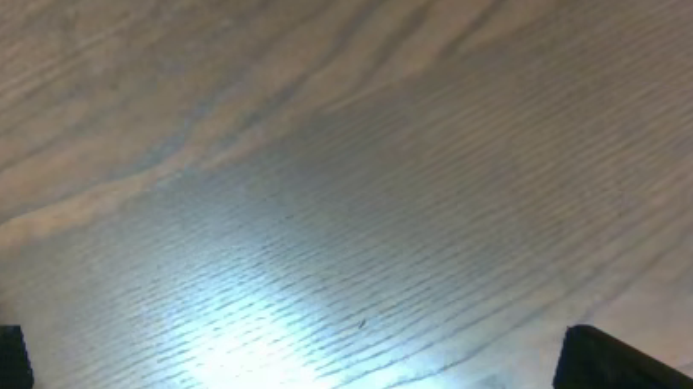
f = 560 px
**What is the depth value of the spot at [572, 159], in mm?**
I'd say 313 mm.

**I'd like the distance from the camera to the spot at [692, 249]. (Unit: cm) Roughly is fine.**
Estimated at 33 cm.

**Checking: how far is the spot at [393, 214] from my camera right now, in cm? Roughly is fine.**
I'd estimate 31 cm.

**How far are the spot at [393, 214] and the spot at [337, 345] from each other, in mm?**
Straight line: 85 mm.

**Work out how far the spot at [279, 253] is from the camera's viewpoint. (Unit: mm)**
It's about 312 mm away.

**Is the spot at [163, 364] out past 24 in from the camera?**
no

